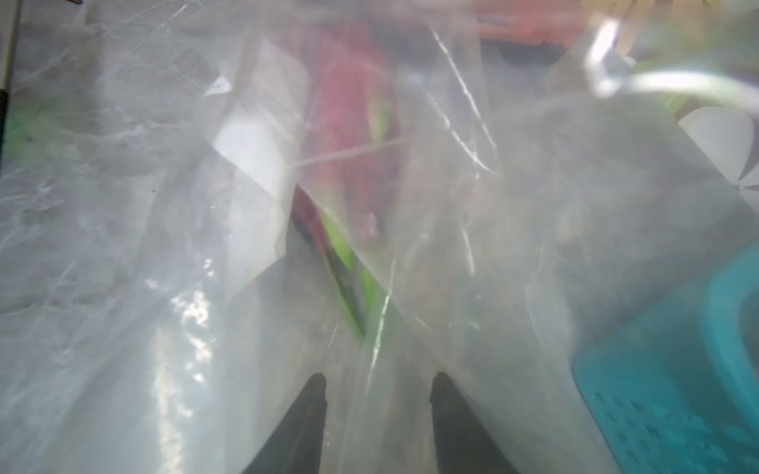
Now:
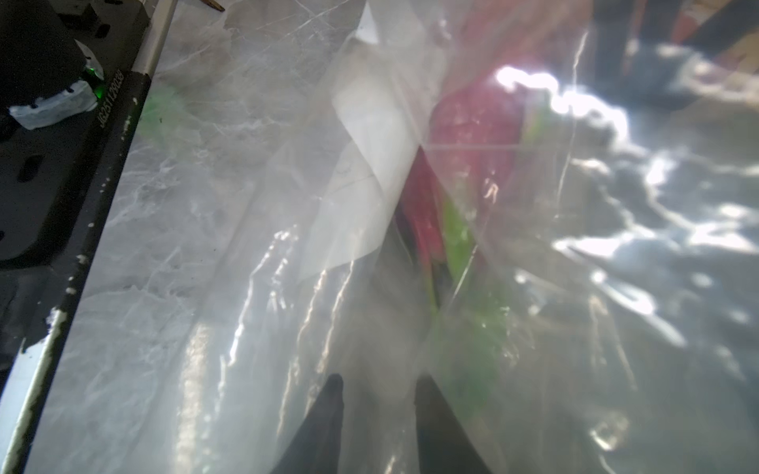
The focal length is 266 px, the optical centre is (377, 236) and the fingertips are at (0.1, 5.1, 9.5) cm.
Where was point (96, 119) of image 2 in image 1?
out of view
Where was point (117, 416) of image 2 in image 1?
[39, 410]
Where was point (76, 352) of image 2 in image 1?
out of view
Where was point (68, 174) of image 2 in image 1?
out of view
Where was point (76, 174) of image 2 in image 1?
out of view
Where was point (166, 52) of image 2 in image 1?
[20, 61]
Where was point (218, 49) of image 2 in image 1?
[81, 51]
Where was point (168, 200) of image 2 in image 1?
[53, 219]
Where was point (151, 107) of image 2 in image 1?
[15, 126]
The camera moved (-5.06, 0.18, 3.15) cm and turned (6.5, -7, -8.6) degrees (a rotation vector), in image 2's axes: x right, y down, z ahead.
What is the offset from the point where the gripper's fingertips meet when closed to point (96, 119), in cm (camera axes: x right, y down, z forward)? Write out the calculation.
In image 1: out of view, so can't triangulate
Depth ≈ 14.9 cm
Right of the camera ≈ -15.8 cm
Down from the camera ≈ -6.1 cm
From the fingertips = (right, down, depth) - fingertips = (-15.8, -6.1, 14.9) - (0.1, 5.1, 9.5) = (-15.9, -11.2, 5.4) cm
Between the fingers? no
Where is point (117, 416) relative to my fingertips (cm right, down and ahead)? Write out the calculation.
In image 1: (39, 410)
Lens distortion: small, but non-square pixels can throw off triangulation
Depth ≈ 10.2 cm
Right of the camera ≈ -10.0 cm
Down from the camera ≈ 6.5 cm
From the fingertips = (right, down, depth) - fingertips = (-10.0, 6.5, 10.2) - (0.1, 5.1, 9.5) = (-10.1, 1.4, 0.7) cm
Between the fingers? no
